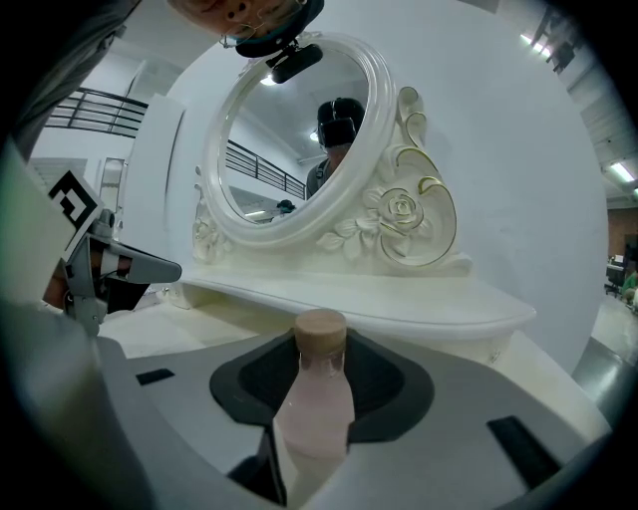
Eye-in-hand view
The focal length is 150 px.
Seen from the camera, the narrow raised shelf at (399, 304) lies at a depth of 130 millimeters.
Seen from the camera, the spot at pixel (422, 261) lies at a depth of 190 millimeters.
The picture puts the spot at pixel (437, 196) at a depth of 172 millimeters.
Between the spot at pixel (201, 208) and the spot at pixel (416, 190), the one lying at greater depth is the spot at pixel (201, 208).
The z-distance from the camera to the spot at pixel (396, 253) is 204 millimeters.
For the spot at pixel (268, 176) versus the spot at pixel (273, 288), the deeper object is the spot at pixel (268, 176).
The real-world distance between the spot at pixel (416, 190) and the narrow raised shelf at (399, 304) is approximately 162 millimeters.
